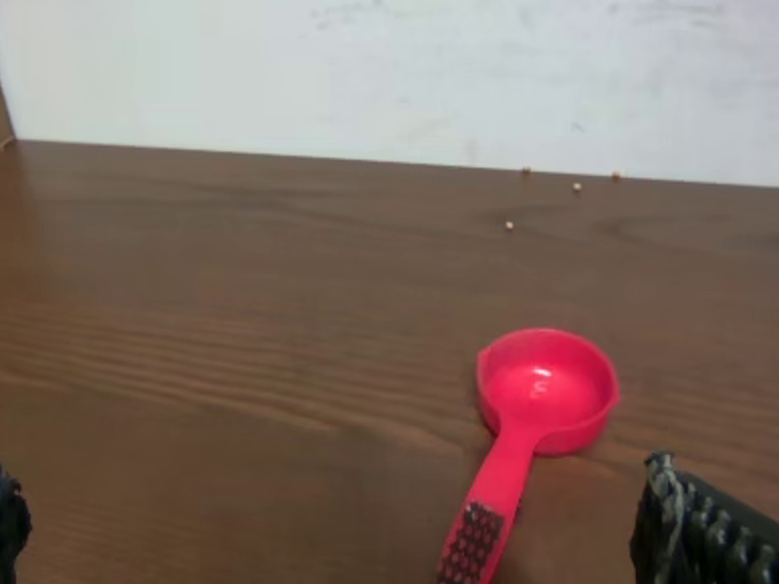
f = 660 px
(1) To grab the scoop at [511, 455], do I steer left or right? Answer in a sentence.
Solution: In the photo, the scoop at [511, 455] is found to the right of the gripper.
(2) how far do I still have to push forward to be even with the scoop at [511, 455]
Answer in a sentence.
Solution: Along the gripper's pointing direction, the scoop at [511, 455] lies ahead of the fingertips by 6.1 in.
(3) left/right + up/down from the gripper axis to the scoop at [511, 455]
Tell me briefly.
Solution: Go 3.1 in to the right and 5.0 in down.
